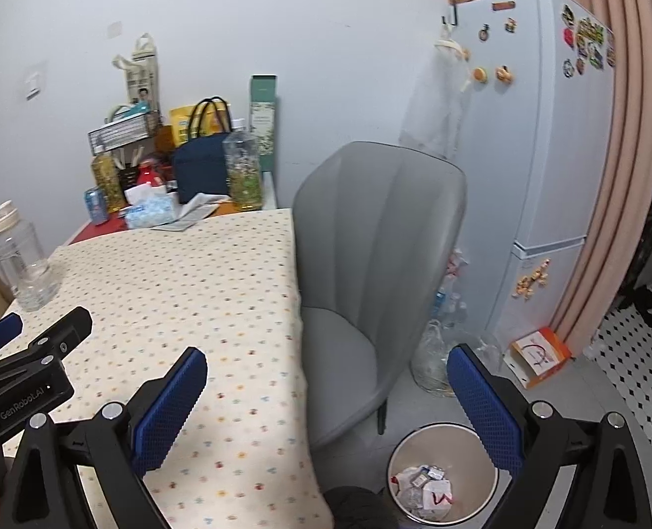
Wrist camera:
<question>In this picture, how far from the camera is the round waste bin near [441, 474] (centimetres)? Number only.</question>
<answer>63.4</answer>
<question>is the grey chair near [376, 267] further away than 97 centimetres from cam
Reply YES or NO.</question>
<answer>NO.</answer>
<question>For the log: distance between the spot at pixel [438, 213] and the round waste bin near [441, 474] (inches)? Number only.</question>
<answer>26.5</answer>
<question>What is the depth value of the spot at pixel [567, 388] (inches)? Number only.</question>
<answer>37.8</answer>
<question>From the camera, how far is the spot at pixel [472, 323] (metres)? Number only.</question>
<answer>1.178</answer>
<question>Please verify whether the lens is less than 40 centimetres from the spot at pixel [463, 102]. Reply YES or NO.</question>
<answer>NO.</answer>
